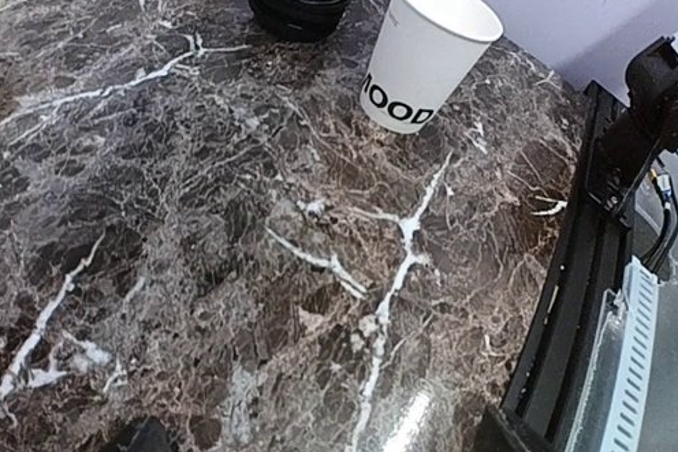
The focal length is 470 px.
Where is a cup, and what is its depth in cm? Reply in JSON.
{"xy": [438, 30], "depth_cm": 29.0}
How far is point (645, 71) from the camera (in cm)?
37.4
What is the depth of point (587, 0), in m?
0.557
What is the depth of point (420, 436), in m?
0.226
